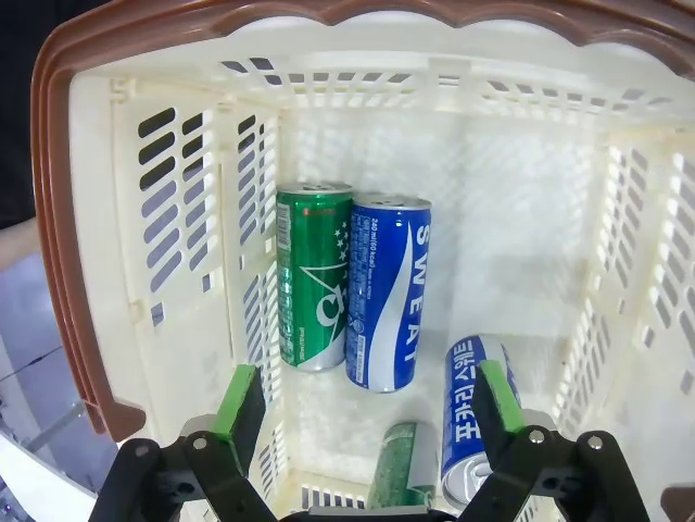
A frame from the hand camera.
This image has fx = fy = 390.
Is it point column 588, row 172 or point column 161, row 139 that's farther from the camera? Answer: Point column 588, row 172.
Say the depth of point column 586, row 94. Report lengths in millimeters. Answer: Around 128 mm.
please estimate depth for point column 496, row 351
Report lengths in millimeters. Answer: Around 262 mm.
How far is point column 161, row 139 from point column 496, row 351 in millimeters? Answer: Around 245 mm.
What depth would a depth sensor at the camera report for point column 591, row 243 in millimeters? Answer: Around 246 mm.
